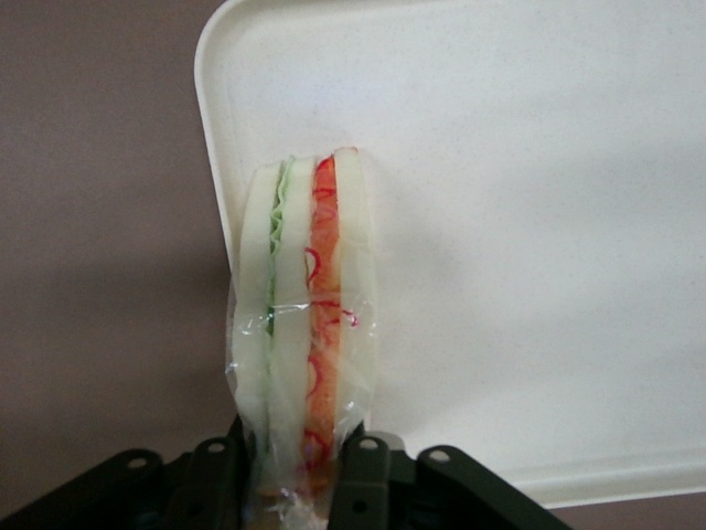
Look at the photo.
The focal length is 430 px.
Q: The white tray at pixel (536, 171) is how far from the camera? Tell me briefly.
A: The z-distance from the camera to the white tray at pixel (536, 171) is 20.1 cm.
